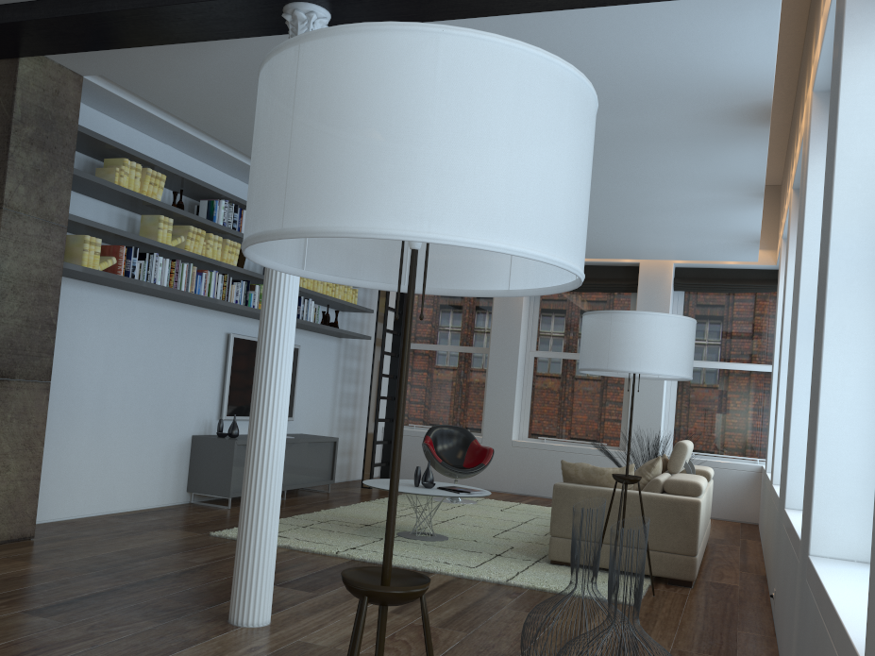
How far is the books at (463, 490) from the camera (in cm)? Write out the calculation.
Edge pixels: (437, 488), (483, 491)
Physical size ~ 36.2 cm
Size in the image = sqrt((483 - 437)**2 + (491 - 488)**2) = 46 px
Focal length ~ 840 px
Depth = focal length * physical size / size in the image = 840 * 36.2 / 46 = 661.0 cm
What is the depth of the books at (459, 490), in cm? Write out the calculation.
Edge pixels: (437, 488), (480, 491)
Physical size ~ 33.6 cm
Size in the image = sqrt((480 - 437)**2 + (491 - 488)**2) = 43 px
Depth = focal length * physical size / size in the image = 840 * 33.6 / 43 = 656.4 cm
